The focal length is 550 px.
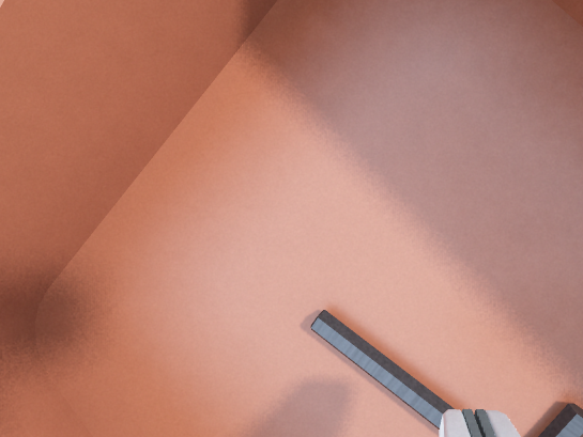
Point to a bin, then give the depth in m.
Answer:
(271, 203), 0.180 m

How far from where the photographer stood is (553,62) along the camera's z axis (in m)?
0.147

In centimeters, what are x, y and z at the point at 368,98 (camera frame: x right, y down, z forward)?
(2.3, -3.6, 16.5)

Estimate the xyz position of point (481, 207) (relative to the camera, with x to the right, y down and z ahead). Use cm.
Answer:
(5.4, -0.3, 15.6)

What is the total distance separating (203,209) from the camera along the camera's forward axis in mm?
189

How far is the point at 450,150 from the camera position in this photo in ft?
0.519

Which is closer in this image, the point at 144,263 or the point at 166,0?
the point at 166,0

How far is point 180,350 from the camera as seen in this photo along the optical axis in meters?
0.198

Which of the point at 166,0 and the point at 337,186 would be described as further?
the point at 337,186

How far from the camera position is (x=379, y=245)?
16.8cm

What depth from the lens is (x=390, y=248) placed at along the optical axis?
0.547 ft

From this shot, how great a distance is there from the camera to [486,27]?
0.499ft

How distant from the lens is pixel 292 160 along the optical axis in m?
0.176

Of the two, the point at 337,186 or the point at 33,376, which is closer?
the point at 337,186

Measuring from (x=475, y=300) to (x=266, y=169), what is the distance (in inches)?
2.98

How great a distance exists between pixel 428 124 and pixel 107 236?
0.122 metres

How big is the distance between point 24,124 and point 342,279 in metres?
0.100

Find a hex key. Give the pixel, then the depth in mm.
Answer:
[433, 406], 159 mm

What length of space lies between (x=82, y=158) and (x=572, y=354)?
15.0 cm
